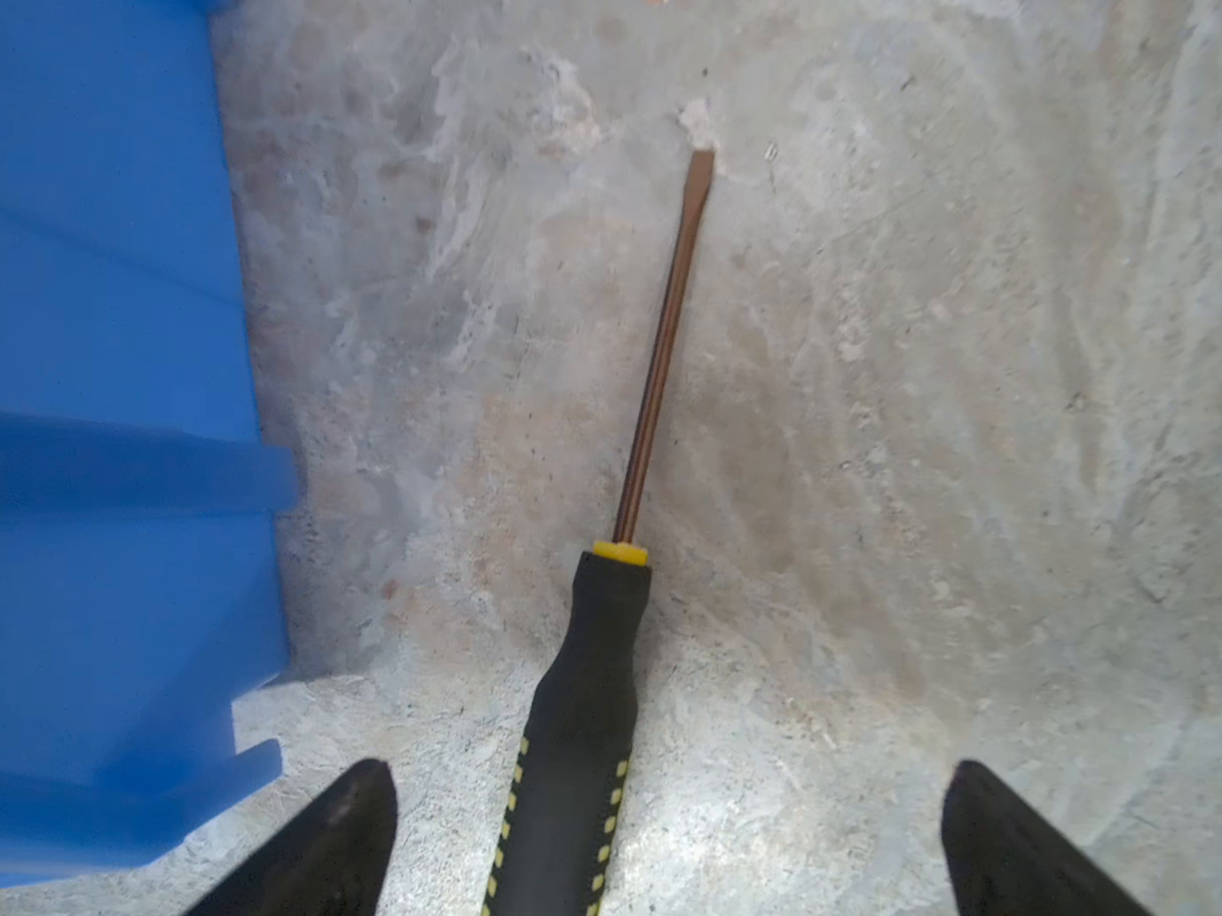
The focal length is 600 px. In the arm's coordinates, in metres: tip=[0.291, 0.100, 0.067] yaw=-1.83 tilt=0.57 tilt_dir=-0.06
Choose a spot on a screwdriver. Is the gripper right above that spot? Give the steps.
Screwdriver: at (543, 895)
Spot straight below the gripper: (703, 670)
Error right in the image ~ -0.031 m
Error up in the image ~ -0.037 m
Image right, in the arm's axes = (cos(yaw), sin(yaw)) = (cos(-1.83), sin(-1.83)) = (-0.256, -0.967)
Image up, in the arm's axes = (-sin(yaw), cos(yaw)) = (0.967, -0.256)
Move = error right * image right + error up * image up = -0.031 * (-0.256, -0.967) + (-0.037) * (0.967, -0.256) = (-0.028, 0.039) m
Target = tip + move = (0.291, 0.100) + (-0.028, 0.039) = (0.263, 0.139) m
Distance to move = sqrt((-0.028)**2 + 0.039**2) = 0.048 m
Lined up (within 0.02 m)? 0.048 >= 0.02, so no
